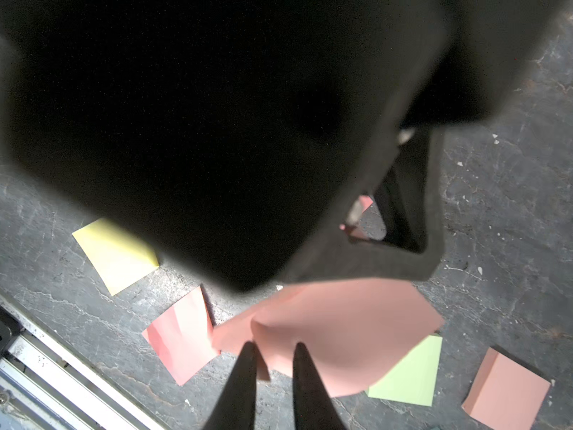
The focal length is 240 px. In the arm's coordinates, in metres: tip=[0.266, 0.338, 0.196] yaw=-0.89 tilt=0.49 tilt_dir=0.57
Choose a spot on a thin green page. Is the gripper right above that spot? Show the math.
Thin green page: pixel (408, 384)
Spot straight below the gripper: (270, 266)
Gap right in the picture ≈ 0.163 m
Gap up in the picture ≈ -0.127 m
Picture right, in the arm's axes = (cos(yaw), sin(yaw)) = (cos(-0.89), sin(-0.89)) = (0.629, -0.777)
Picture up, in the arm's axes = (-sin(yaw), cos(yaw)) = (0.777, 0.629)
Move = gap right * picture right + gap up * picture up = 0.163 * (0.629, -0.777) + (-0.127) * (0.777, 0.629) = (0.004, -0.207) m
New position = tip + move = (0.266, 0.338) + (0.004, -0.207) = (0.270, 0.131) m
Distance to move = sqrt(0.004^2 + (-0.207)^2) = 0.207 m
Lined up (within 0.02 m)? 0.207 >= 0.02, so no
